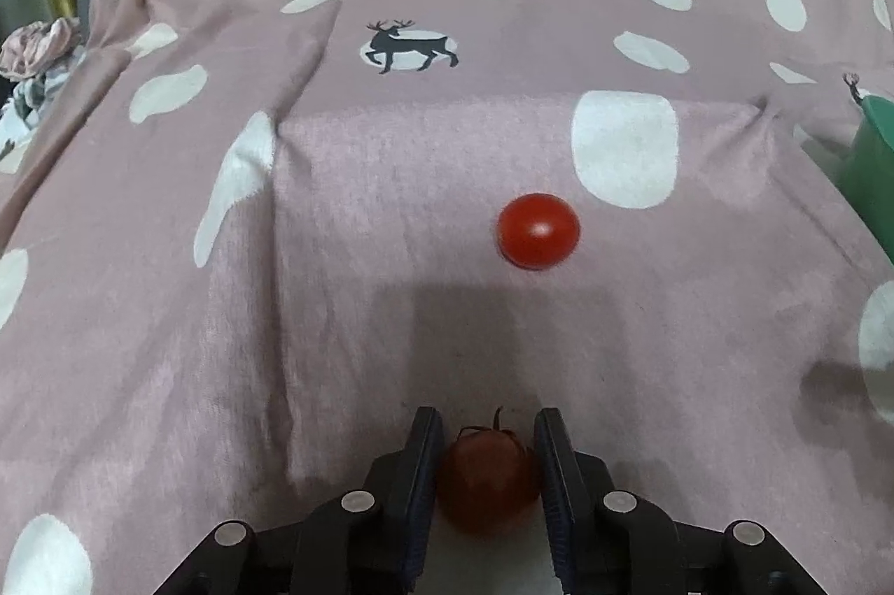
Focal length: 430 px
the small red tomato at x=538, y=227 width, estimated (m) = 0.031
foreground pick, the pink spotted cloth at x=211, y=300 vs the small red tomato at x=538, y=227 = pink spotted cloth
